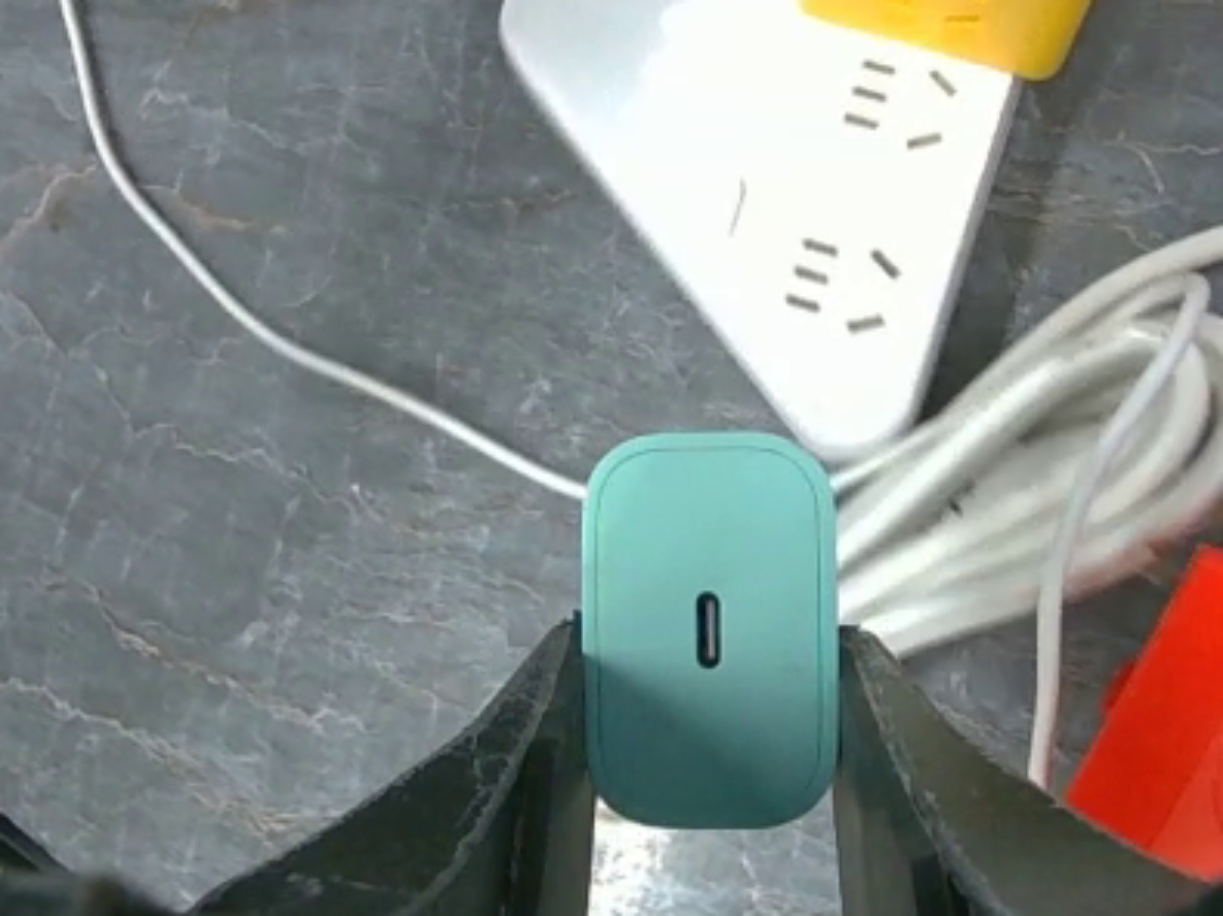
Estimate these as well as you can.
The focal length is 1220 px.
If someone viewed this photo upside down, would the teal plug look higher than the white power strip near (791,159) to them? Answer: yes
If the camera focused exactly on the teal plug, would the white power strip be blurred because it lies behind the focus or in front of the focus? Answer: behind the focus
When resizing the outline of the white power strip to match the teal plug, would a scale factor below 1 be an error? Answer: no
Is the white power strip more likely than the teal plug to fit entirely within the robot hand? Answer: no
